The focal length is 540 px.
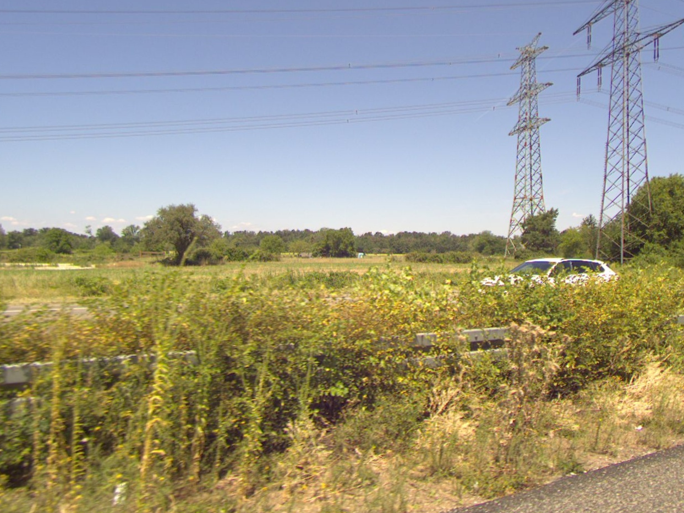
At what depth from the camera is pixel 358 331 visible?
3930 millimetres

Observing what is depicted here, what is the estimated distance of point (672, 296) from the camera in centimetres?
627

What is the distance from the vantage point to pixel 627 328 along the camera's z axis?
5482 millimetres

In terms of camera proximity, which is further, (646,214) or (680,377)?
(646,214)

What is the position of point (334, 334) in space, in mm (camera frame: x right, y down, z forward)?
(-53, 553, 4025)

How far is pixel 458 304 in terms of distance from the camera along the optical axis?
16.7ft

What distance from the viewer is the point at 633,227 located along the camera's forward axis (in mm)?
74702

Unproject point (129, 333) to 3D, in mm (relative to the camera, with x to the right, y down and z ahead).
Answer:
(-1346, 467, 3485)

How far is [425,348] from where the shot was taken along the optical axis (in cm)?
445

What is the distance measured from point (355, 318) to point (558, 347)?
1.61 m

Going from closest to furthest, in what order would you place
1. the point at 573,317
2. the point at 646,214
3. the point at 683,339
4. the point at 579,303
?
the point at 573,317 < the point at 579,303 < the point at 683,339 < the point at 646,214

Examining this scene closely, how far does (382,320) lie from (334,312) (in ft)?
1.31

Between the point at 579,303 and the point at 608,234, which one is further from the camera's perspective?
the point at 608,234

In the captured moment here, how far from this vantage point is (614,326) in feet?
17.7

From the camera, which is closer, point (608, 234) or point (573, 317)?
point (573, 317)

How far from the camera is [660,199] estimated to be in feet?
232

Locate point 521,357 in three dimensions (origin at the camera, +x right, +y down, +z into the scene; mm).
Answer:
(1548, 834, 4655)

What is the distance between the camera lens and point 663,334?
19.4 ft

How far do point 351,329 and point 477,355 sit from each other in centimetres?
125

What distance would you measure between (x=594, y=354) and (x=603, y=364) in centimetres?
13

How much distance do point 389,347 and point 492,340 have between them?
1468 millimetres

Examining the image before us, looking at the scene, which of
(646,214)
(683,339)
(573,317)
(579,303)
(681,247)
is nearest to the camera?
(573,317)

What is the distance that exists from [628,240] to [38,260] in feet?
273
